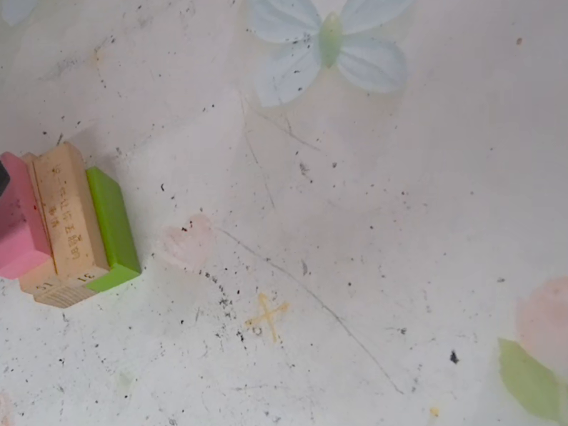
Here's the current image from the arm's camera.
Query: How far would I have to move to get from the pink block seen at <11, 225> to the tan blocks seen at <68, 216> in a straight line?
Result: About 30 millimeters, straight-line.
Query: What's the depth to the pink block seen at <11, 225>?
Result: The depth is 245 millimeters.
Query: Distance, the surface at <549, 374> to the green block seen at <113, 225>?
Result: Looks like 236 millimeters.
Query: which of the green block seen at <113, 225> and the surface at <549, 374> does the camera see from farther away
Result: The green block seen at <113, 225> sits farther back.
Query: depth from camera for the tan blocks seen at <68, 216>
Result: Close to 258 millimeters.
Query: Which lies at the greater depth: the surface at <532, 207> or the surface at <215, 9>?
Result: My answer is the surface at <215, 9>.
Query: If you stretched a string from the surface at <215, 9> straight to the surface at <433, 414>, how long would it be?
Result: About 262 millimeters, straight-line.
